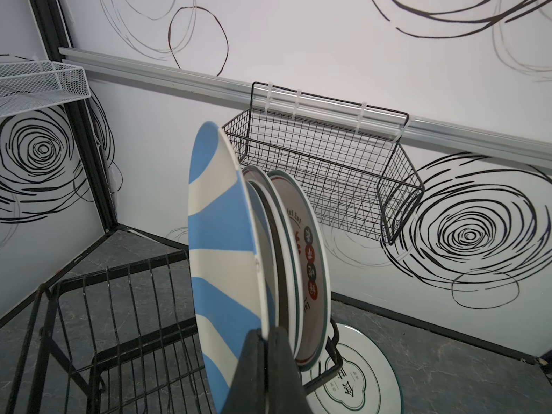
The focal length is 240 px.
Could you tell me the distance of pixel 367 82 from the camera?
39.7 cm

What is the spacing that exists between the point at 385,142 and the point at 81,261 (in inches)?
28.68

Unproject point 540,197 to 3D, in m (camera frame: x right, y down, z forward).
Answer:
(0.462, -0.016, 0.433)

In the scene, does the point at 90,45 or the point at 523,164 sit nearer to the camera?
the point at 523,164

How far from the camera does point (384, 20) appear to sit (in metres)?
0.35

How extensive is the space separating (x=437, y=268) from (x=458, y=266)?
0.04 metres

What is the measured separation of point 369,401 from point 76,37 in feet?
2.92

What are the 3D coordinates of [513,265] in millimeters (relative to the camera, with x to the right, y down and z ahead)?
(486, 112, 505)

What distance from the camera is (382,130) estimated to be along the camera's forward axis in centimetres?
39.6

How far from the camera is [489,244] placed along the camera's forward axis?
0.50 metres

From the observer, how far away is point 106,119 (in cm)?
56.4

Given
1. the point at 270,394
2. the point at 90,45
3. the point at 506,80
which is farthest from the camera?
the point at 90,45

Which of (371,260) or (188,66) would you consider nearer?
(188,66)

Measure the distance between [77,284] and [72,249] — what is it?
47.3cm

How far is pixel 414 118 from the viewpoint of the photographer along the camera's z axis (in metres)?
0.39

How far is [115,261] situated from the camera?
1.919ft

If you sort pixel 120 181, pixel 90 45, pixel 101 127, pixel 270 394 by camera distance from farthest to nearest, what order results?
pixel 120 181, pixel 101 127, pixel 90 45, pixel 270 394

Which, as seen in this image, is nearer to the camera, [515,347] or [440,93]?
[440,93]

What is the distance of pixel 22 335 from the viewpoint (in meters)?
0.42

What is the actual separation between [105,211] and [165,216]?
0.583 feet

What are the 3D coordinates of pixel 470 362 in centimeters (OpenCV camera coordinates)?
(42.8, 32.0, 54.0)

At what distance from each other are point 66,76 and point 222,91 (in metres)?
0.32

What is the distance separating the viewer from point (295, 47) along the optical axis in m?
0.40
